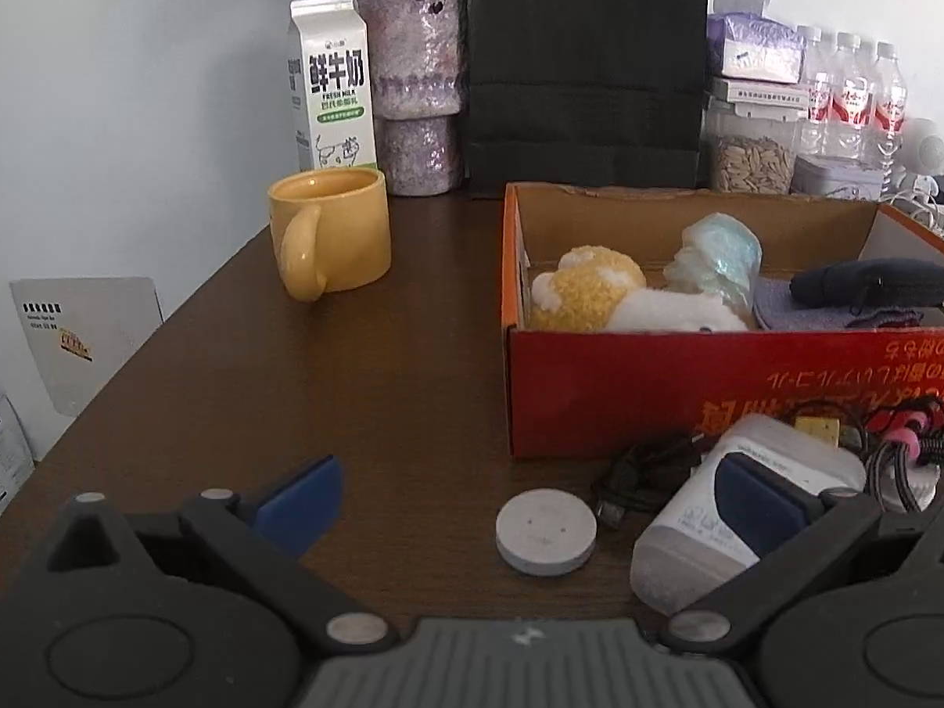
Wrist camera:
In a left-right mirrored copy of this photo, which side shows the dark pouch, right or left?
Answer: left
In this frame rotated by 180 degrees, is the yellow mug to the left or right of the plush toy?
Answer: right
Which direction, left or right as seen in the image, should the dark pouch be nudged to get it closer to the grey disc?
Answer: left
After a horizontal mirror of the image, is the plush toy found to the right or left of the yellow mug?
Answer: left
